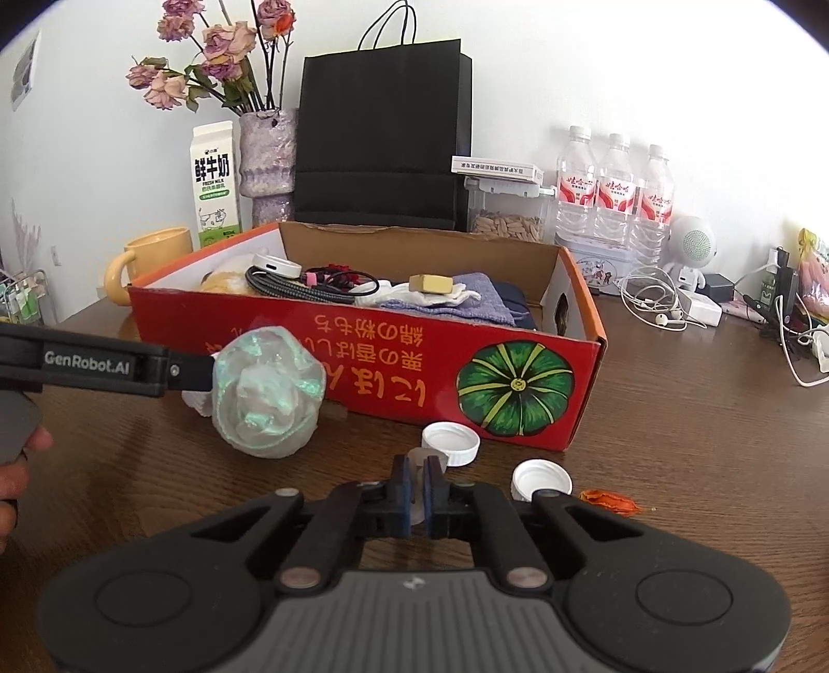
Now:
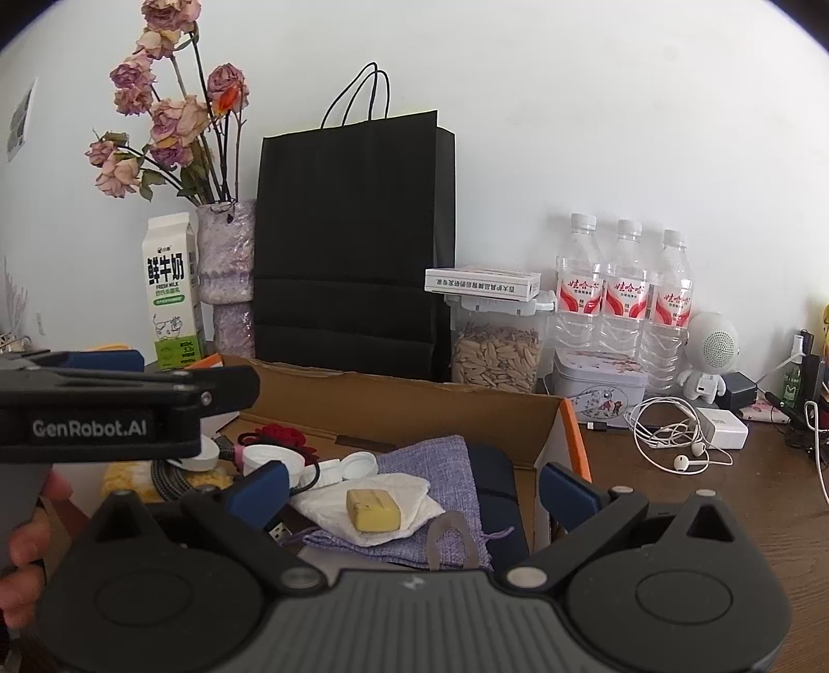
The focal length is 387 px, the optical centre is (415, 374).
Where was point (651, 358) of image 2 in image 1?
[638, 247]
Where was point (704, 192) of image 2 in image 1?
[687, 118]
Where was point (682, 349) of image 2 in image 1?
[665, 243]
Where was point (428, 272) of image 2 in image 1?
[454, 158]
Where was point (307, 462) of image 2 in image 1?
[368, 280]
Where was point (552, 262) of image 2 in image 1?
[553, 164]
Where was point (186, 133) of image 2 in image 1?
[237, 52]
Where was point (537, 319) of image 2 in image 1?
[540, 203]
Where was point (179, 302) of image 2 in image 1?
[224, 196]
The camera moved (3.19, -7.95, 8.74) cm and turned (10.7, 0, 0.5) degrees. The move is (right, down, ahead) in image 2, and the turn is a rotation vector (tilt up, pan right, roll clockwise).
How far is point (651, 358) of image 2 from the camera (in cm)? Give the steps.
In image 1: (638, 247)
Lens distortion: too large to triangulate
Estimated depth ~ 43.0 cm
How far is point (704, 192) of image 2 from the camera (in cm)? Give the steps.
In image 1: (687, 118)
Lens distortion: too large to triangulate
Estimated depth ~ 37.2 cm
